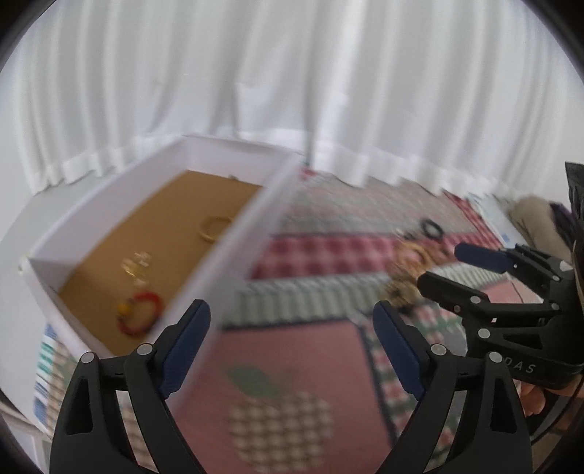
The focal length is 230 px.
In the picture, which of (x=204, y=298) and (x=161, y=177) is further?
(x=161, y=177)

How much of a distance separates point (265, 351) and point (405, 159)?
588mm

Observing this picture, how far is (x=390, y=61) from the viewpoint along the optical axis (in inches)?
13.54

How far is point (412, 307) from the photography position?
0.307 m

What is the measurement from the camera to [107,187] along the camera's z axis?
30.3 cm

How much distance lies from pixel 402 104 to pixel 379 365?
591 millimetres

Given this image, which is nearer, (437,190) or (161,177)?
(161,177)

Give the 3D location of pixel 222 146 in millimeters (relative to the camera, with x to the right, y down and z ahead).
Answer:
(-154, -215, 465)

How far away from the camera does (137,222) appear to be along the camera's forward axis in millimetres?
372

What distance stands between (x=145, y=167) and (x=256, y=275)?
0.332 meters

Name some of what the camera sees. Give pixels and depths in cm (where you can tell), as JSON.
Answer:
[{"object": "gold bangle", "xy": [215, 228]}, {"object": "white curtain", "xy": [292, 91], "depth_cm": 49.3}, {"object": "red beaded bracelet", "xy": [141, 314]}, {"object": "black ring-shaped bracelet", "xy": [433, 229]}, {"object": "white box", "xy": [226, 248], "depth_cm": 22.7}]

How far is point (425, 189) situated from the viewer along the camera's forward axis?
0.623 metres

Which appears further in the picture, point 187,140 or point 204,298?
point 187,140

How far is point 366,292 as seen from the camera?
0.325m

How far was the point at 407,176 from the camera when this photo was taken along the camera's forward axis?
64.3 centimetres

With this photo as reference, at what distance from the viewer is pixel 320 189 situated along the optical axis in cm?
52.3

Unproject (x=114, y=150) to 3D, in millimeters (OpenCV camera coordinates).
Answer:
(-508, -264, 462)

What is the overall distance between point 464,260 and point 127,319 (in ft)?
1.281
